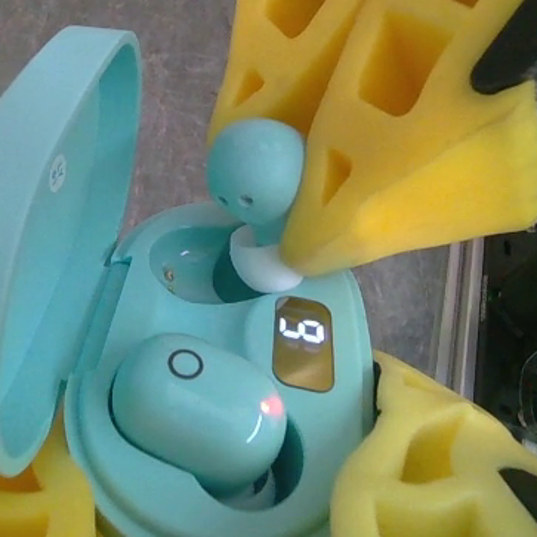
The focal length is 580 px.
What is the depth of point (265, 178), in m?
0.076
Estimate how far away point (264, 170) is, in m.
0.075
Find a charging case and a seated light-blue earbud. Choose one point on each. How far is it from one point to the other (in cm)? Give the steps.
Charging case: pixel (30, 302), depth ≈ 7.6 cm
Seated light-blue earbud: pixel (194, 406), depth ≈ 6.5 cm
Offset in the image plane ≈ 2.4 cm
Depth offset = 7.6 - 6.5 = 1.1 cm
Total distance = √(offset in the image plane² + depth offset²) = √(2.4² + 1.1²) = 2.6 cm
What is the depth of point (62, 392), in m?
0.074
